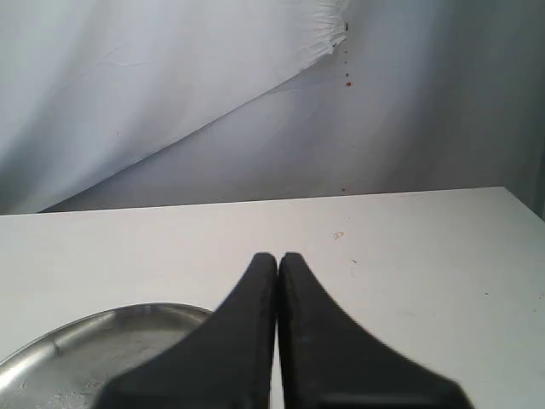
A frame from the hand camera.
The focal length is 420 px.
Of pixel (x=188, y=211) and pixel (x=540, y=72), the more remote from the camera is pixel (x=540, y=72).
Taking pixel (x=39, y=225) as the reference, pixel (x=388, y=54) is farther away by 5.3 inches.
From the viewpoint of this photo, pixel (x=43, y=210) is 39.1 inches away.
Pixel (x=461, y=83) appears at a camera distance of 33.4 inches.
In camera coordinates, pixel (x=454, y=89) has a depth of 33.6 inches.
